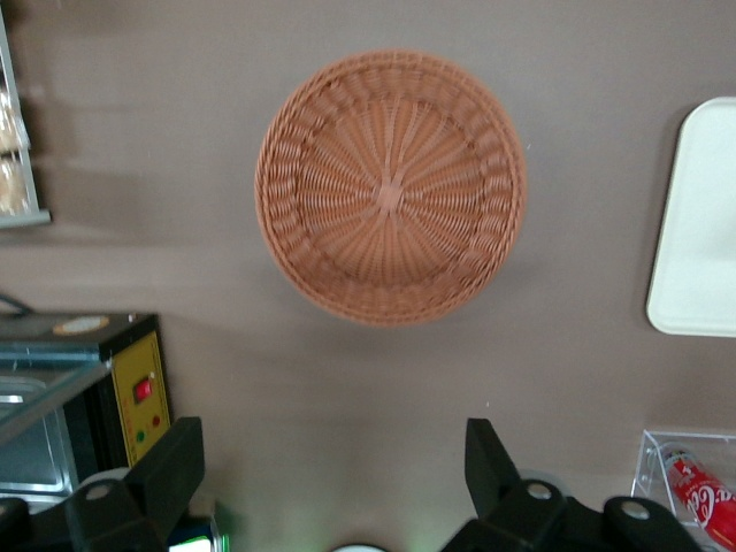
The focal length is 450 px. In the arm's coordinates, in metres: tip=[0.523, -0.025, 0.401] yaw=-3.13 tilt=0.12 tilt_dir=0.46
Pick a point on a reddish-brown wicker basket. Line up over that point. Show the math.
Reddish-brown wicker basket: at (392, 175)
Spot straight below the gripper: (393, 256)
Error right in the picture ~ -0.002 m
Error up in the picture ~ 0.095 m
Picture right, in the arm's axes = (cos(yaw), sin(yaw)) = (cos(-3.13), sin(-3.13)) = (-1.000, -0.012)
Picture up, in the arm's axes = (-sin(yaw), cos(yaw)) = (0.012, -1.000)
Move = error right * picture right + error up * picture up = -0.002 * (-1.000, -0.012) + 0.095 * (0.012, -1.000) = (0.003, -0.095) m
Goal = tip + move = (0.523, -0.025) + (0.003, -0.095) = (0.526, -0.120) m
Distance to move = sqrt(0.003**2 + (-0.095)**2) = 0.095 m
Lined up before the move (within 0.02 m)? 0.095 >= 0.02, so no
